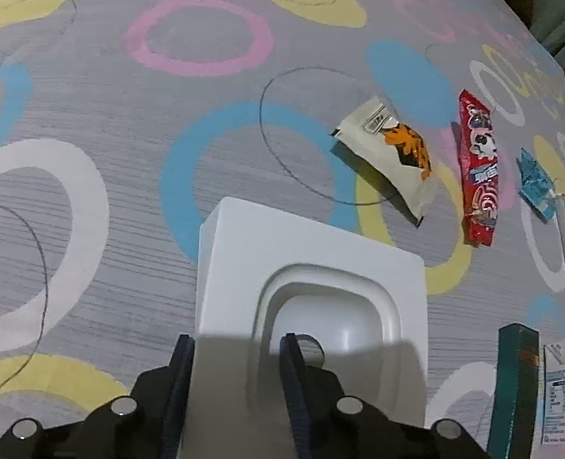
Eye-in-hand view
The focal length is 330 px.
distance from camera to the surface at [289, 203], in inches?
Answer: Around 6.4 in.
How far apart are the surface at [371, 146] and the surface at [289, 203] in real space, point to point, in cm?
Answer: About 6.0 cm, straight-line.
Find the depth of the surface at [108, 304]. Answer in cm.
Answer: Roughly 11.8 cm.
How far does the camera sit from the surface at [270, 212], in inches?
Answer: The camera is 4.5 in from the surface at [270, 212].
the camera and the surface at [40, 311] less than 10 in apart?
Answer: Yep
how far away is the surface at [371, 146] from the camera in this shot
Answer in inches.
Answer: It's about 7.0 in away.
